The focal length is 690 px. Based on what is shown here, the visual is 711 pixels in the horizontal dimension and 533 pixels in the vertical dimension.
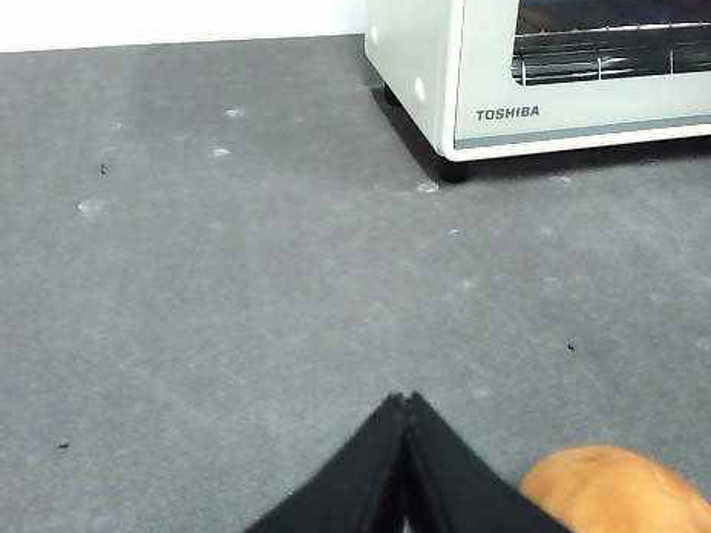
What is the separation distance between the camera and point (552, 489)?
7.66 inches

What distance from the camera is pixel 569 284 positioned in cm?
36.3

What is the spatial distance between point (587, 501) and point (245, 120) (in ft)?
1.412

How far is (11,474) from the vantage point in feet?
0.886

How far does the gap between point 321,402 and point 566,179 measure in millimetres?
256

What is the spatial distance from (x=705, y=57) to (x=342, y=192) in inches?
9.70

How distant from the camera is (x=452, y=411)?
11.40 inches

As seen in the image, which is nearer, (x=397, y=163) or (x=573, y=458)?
(x=573, y=458)

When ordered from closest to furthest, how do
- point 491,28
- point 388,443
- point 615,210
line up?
point 388,443 < point 491,28 < point 615,210

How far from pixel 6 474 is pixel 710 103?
44.8 centimetres

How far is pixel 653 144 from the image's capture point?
50.6 cm

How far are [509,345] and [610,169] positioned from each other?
212 mm

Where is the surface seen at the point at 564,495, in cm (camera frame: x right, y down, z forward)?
(5.8, 6.4, 19.0)

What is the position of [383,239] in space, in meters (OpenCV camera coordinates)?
(0.016, -0.016, 0.402)

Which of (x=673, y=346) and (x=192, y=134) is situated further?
(x=192, y=134)

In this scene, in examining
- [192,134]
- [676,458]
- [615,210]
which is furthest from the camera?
[192,134]

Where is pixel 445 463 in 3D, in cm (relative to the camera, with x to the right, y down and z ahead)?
(1.3, 2.8, 9.9)

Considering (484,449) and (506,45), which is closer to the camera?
(484,449)

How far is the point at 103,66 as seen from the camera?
2.122ft

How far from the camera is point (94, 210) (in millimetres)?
433

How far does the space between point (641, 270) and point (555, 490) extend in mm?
214

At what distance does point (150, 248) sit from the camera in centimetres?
39.7

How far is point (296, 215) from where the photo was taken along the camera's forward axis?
0.427m
